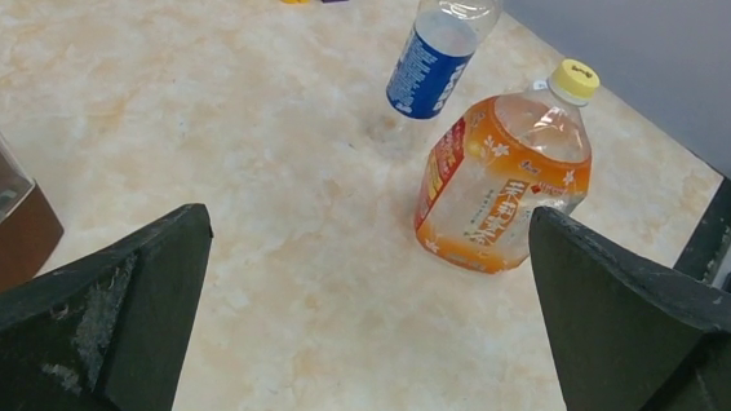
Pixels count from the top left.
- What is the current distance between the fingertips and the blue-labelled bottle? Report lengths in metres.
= 0.309
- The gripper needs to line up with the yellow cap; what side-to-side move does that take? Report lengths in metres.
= right: 0.139
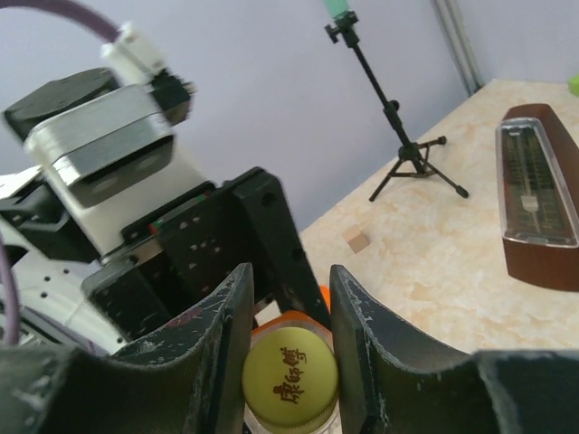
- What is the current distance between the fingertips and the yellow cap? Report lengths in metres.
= 0.046
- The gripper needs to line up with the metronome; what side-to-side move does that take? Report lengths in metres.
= right: 0.258
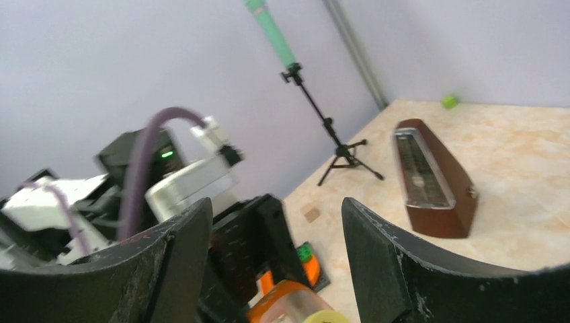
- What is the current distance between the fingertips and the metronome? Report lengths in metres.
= 0.384
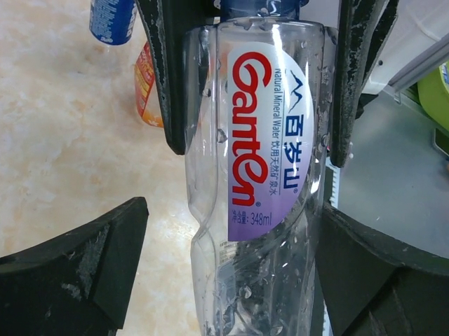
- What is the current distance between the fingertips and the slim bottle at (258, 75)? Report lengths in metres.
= 0.077
